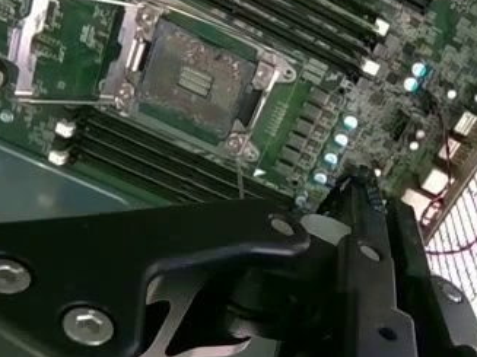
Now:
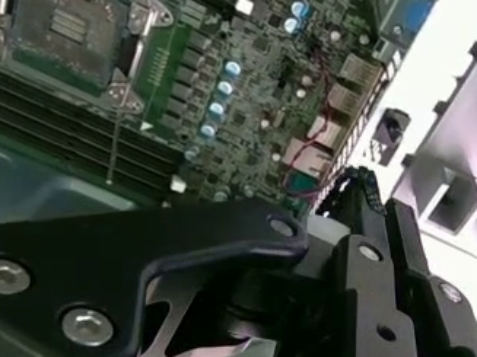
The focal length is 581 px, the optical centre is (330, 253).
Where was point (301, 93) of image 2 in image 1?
[413, 146]
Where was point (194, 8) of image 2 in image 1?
[317, 66]
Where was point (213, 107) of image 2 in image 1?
[328, 156]
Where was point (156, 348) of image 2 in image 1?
on the gripper
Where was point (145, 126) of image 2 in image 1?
[257, 172]
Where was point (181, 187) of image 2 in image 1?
hidden
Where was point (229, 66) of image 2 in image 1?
[348, 120]
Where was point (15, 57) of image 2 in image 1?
[141, 109]
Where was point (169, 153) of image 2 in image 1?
[280, 198]
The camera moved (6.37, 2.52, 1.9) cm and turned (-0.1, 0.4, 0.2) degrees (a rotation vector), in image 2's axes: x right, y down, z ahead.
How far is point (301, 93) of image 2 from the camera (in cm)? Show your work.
Match in image 1: (413, 146)
Lens distortion: small
With the camera's turn undone = (413, 146) rotated by (0.1, -0.4, -0.2) degrees = (409, 145)
Shift in x = 409 - 301 = 108 px
Pixels from centre = 409 - 330 = 79 px
Depth = (focal length * move right - pixels from centre * move ahead) / shift = (581 * 6.37 - 79 * 1.9) / 108 = (3700.97 - 150.1) / 108 = 3550.87 / 108 = 32.9 cm
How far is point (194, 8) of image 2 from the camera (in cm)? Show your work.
Match in image 1: (317, 66)
Lens distortion: small
With the camera's turn undone = (317, 66) rotated by (0.1, -0.4, -0.2) degrees = (312, 65)
Shift in x = 312 - 194 = 118 px
Pixels from centre = 312 - 330 = -18 px
Depth = (focal length * move right - pixels from centre * move ahead) / shift = (581 * 6.37 - (-18) * 1.9) / 118 = (3700.97 - (-34.2)) / 118 = 3735.17 / 118 = 31.7 cm
